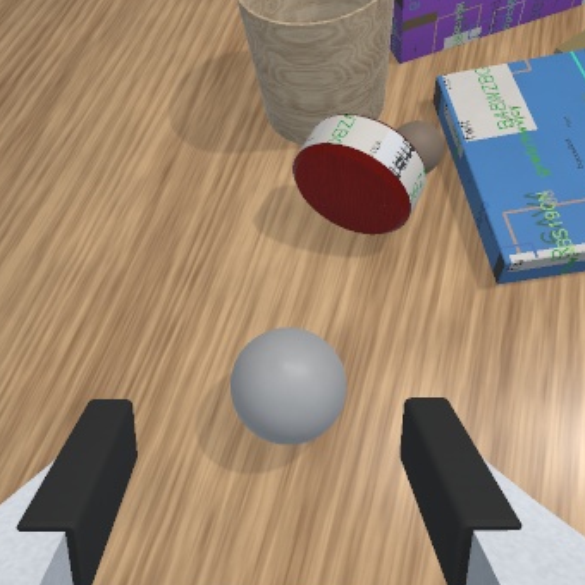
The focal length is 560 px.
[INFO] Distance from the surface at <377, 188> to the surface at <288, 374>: 13.4 centimetres
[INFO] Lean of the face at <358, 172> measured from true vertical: 1 deg
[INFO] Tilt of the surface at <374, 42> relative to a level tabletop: 87 deg
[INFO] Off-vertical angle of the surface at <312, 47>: 2 deg
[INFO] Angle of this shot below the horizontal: 61 deg
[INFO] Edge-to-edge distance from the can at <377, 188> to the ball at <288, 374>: 9.7 centimetres
